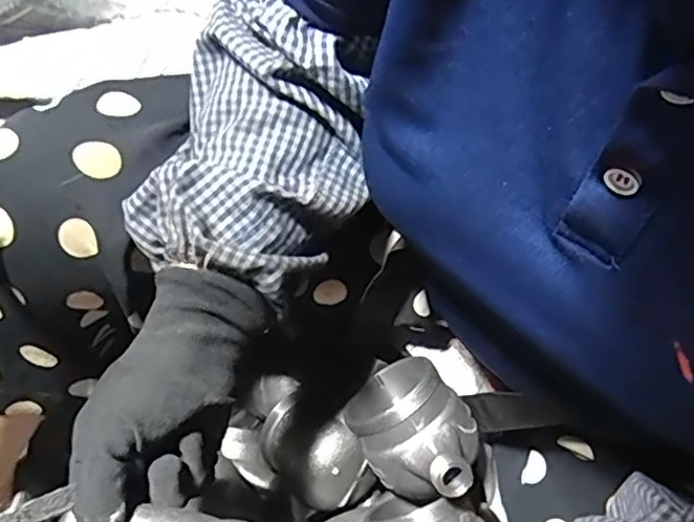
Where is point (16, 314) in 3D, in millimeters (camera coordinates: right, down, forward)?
(-218, 36, 414)

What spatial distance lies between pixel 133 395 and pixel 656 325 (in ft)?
0.789

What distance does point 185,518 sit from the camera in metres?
0.316

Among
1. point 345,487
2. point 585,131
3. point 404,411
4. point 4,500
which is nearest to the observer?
point 585,131

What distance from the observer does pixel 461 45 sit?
0.235 metres

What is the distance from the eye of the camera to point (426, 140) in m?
0.267

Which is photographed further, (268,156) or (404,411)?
(404,411)

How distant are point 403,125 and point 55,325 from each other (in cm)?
29.5

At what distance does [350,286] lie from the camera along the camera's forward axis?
44.4 cm

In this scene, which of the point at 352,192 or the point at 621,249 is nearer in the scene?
the point at 621,249

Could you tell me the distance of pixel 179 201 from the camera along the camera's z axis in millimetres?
334

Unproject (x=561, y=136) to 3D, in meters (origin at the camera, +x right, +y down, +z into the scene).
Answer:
(0.075, -0.043, 0.218)

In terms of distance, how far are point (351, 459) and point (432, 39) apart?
1.137ft

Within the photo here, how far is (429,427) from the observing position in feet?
1.418

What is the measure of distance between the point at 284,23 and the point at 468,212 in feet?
0.485

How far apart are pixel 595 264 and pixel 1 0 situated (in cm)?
44.9

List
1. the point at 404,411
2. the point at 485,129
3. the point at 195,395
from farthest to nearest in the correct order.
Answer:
the point at 404,411 → the point at 195,395 → the point at 485,129

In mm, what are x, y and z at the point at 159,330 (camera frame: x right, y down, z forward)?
(-98, 37, 330)

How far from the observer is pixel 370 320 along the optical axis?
1.533 feet

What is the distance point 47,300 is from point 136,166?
4.37 inches

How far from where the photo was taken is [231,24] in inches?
14.30

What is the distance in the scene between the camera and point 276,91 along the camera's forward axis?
13.98 inches

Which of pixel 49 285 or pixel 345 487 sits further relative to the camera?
pixel 345 487
